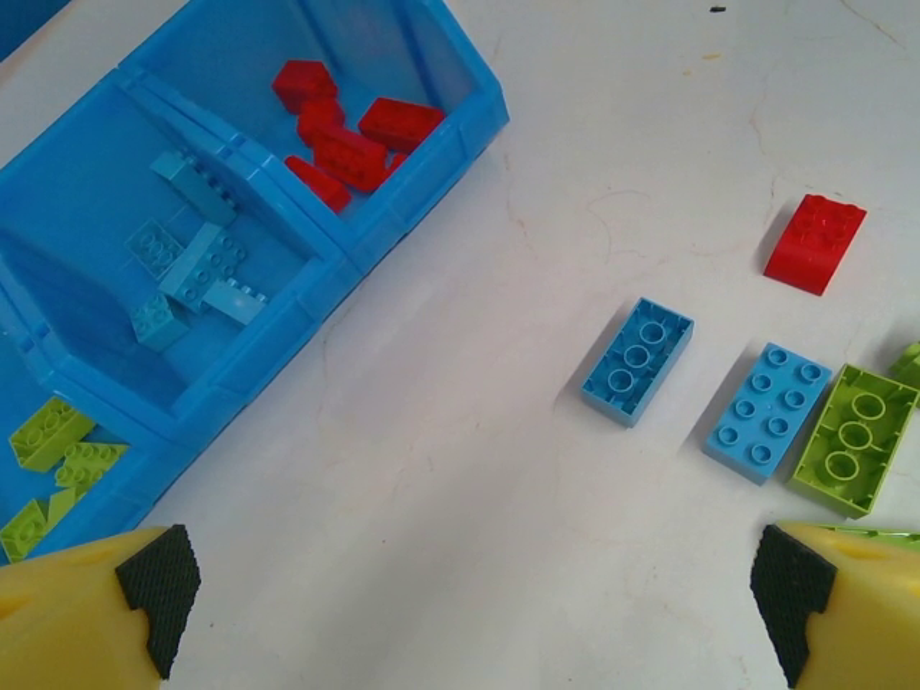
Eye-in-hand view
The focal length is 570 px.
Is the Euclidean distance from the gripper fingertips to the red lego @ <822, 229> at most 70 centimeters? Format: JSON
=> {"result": true}
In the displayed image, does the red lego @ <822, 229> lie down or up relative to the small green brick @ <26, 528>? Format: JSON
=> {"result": "up"}
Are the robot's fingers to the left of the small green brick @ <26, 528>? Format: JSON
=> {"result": false}
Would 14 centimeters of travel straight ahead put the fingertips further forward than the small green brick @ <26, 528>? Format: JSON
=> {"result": false}
